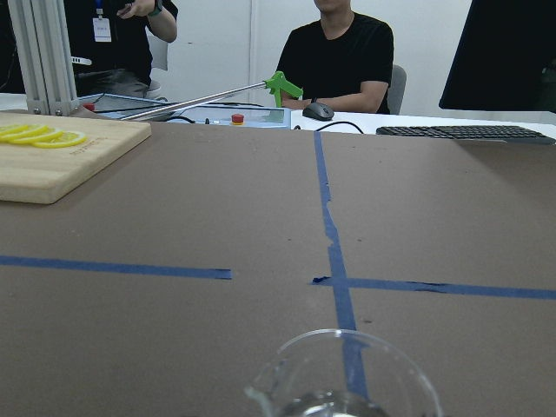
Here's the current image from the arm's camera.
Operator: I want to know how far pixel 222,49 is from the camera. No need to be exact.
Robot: Roughly 237 cm from the viewpoint.
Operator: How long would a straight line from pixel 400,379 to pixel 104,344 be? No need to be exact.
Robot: The distance is about 15 cm.
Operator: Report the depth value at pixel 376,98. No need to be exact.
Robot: I'd estimate 149 cm.
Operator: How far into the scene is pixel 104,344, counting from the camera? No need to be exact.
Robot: Roughly 20 cm.
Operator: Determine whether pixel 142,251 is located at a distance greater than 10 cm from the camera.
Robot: yes
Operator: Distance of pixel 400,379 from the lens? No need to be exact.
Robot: 19 cm from the camera.
